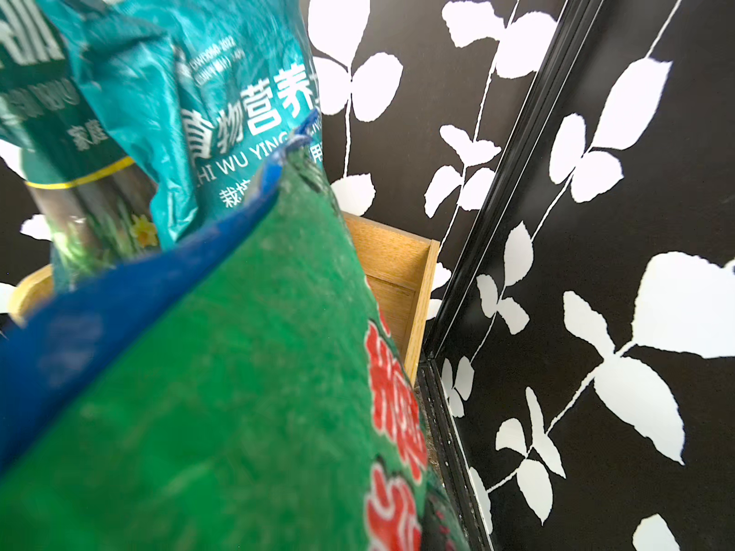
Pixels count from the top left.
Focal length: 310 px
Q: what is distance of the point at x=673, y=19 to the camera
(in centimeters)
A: 30.6 centimeters or so.
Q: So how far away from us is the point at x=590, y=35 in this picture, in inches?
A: 15.9 inches.
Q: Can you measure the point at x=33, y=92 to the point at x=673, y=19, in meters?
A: Straight line: 0.527 meters.
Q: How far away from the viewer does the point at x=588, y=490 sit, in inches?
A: The point at x=588, y=490 sits about 14.4 inches away.
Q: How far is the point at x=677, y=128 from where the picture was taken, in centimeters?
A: Roughly 30.1 centimeters.
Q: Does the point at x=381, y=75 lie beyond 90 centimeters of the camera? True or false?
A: False.
